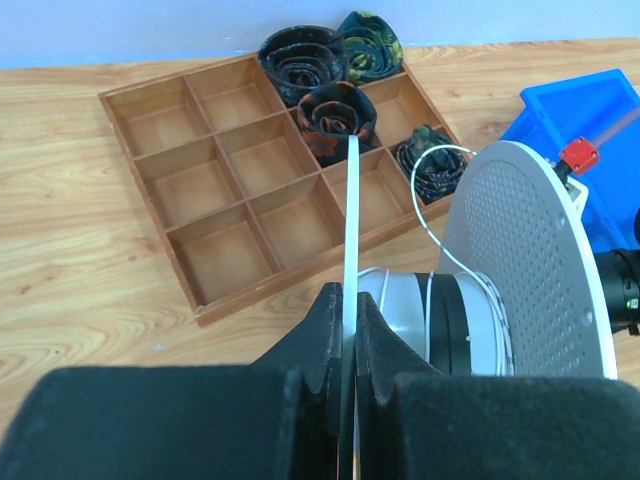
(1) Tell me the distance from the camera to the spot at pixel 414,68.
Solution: About 60.3 cm from the camera.
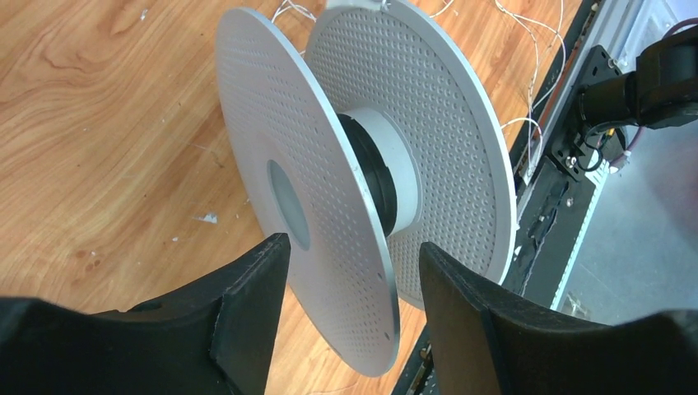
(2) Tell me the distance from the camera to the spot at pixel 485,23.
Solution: About 41.5 cm from the camera.
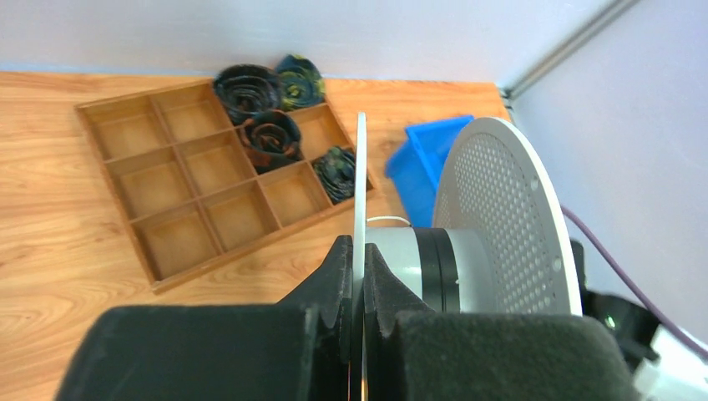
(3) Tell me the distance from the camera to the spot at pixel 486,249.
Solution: About 15.9 cm from the camera.
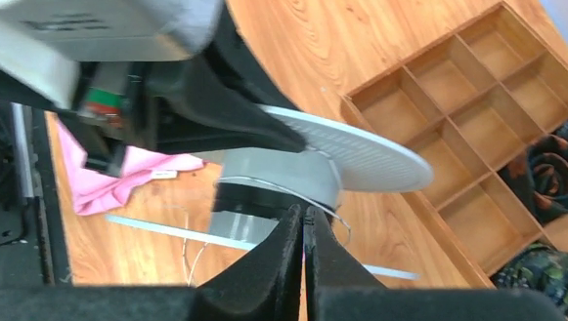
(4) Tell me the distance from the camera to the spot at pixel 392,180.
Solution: About 26.8 cm from the camera.
